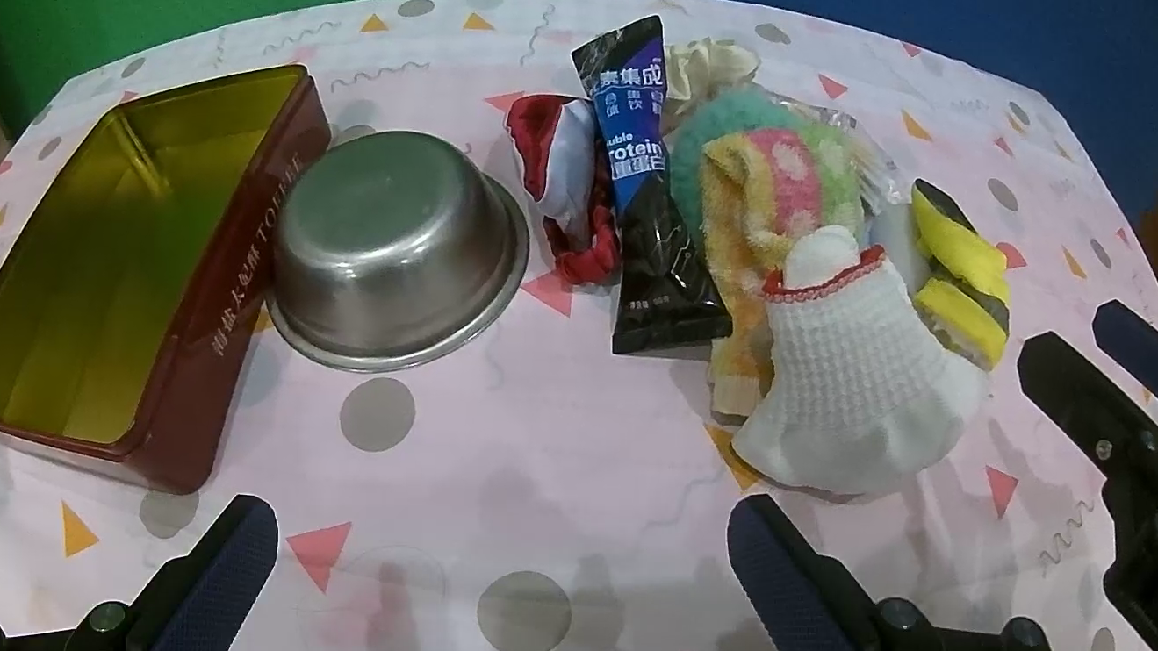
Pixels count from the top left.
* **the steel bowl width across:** 11.3 centimeters.
